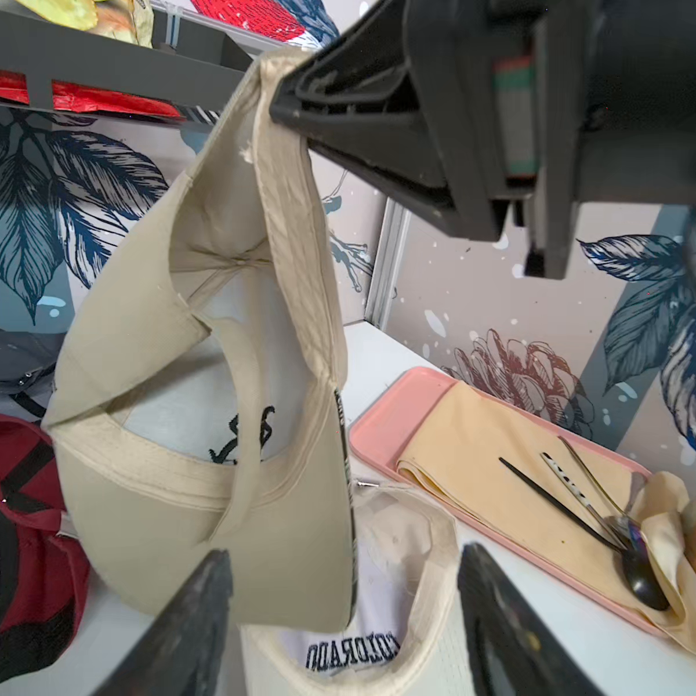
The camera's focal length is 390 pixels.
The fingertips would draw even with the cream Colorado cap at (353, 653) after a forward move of 0.107 meters.
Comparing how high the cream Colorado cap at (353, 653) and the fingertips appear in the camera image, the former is lower.
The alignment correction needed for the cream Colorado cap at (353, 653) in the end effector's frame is 0.010 meters to the right and 0.256 meters down.
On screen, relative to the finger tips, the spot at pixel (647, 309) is higher.
